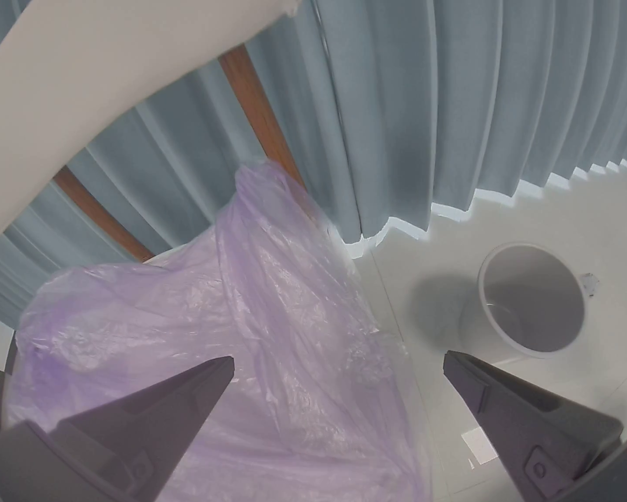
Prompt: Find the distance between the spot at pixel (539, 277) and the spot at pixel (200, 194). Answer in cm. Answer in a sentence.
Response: In the real scene, the spot at pixel (539, 277) and the spot at pixel (200, 194) are separated by 80.9 cm, point to point.

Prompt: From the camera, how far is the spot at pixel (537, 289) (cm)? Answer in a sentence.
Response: The distance between the lens and the spot at pixel (537, 289) is 36.3 cm.

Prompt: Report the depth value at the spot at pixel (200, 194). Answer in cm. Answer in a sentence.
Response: The spot at pixel (200, 194) has a depth from the camera of 52.1 cm.

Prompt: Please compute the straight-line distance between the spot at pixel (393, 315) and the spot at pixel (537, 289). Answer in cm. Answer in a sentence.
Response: Measured point to point, the spot at pixel (393, 315) and the spot at pixel (537, 289) are 36.8 cm apart.

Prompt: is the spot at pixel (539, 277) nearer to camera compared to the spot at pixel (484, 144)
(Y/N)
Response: Y.

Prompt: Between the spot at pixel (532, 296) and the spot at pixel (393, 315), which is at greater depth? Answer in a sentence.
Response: Of the two, the spot at pixel (532, 296) and the spot at pixel (393, 315), the farther is the spot at pixel (393, 315).

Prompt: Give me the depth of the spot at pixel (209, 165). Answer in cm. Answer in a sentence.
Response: The camera is separated from the spot at pixel (209, 165) by 49.6 cm.

